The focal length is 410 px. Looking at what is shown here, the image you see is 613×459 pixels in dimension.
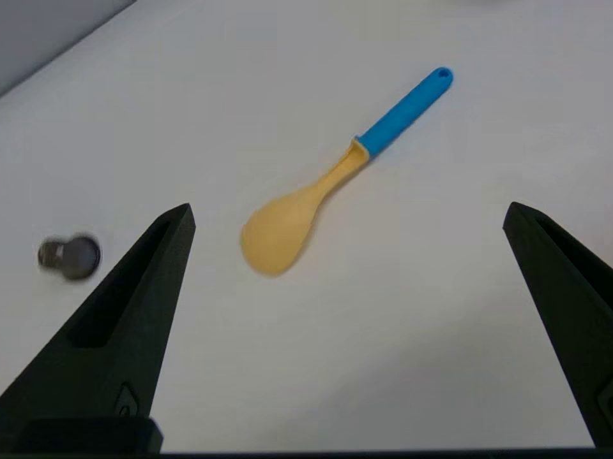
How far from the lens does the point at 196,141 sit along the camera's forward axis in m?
0.299

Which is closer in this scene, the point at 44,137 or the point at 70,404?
the point at 70,404

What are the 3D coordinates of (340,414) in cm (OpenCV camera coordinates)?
(2.0, 10.9, 23.9)

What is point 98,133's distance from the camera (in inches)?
12.60

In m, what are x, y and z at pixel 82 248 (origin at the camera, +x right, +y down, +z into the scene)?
(-0.152, 0.013, 0.284)

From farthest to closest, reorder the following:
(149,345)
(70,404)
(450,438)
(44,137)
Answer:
(44,137), (450,438), (149,345), (70,404)

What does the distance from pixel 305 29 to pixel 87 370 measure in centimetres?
28.4

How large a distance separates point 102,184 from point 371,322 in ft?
0.719

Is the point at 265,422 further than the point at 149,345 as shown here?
Yes

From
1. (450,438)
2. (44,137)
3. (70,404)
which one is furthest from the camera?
(44,137)

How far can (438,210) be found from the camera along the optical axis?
9.80 inches

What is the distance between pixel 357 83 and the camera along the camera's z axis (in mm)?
278

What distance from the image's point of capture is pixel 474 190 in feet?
0.808

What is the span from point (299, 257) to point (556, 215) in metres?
0.156

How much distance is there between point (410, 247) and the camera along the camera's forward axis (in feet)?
0.816

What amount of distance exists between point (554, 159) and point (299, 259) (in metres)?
0.166

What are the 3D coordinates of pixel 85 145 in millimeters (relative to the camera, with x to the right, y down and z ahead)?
(-168, -64, 321)

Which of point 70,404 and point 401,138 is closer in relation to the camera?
point 70,404

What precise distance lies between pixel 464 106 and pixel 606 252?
120mm

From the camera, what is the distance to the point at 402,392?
233 millimetres

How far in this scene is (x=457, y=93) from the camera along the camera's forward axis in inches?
10.27

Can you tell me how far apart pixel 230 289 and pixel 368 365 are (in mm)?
100

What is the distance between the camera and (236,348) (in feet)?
0.858
